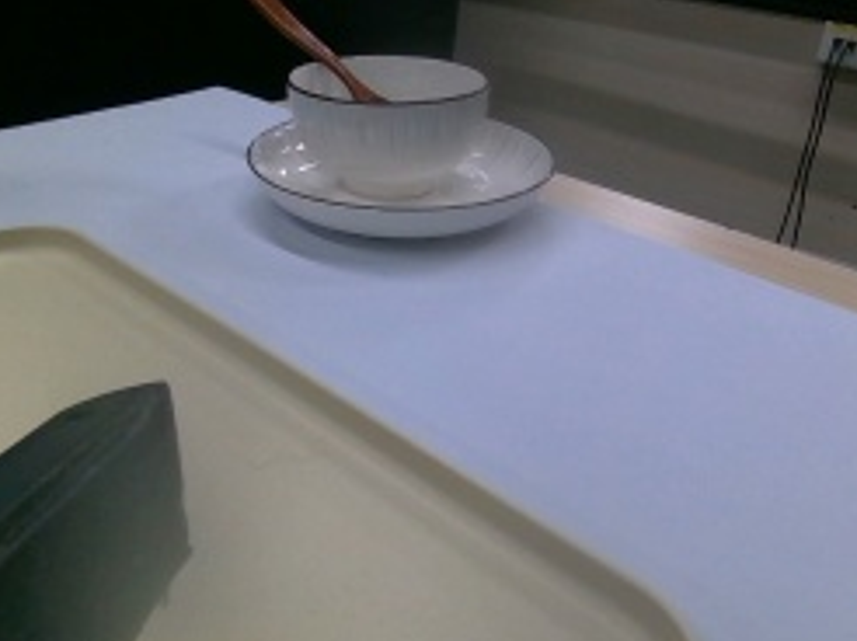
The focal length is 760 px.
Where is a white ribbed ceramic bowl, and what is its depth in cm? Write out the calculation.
Location: (391, 144)
Endpoints: (297, 127), (482, 127)
Span in the image = 482 - 297 = 185 px
Physical span ≈ 10.1 cm
Depth = focal length · physical span / span in the image = 760 · 10.1 / 185 = 41.5 cm
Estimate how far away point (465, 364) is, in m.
0.319
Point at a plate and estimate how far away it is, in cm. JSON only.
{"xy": [339, 210], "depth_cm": 38.3}
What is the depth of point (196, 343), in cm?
31.3
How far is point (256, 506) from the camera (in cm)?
24.0
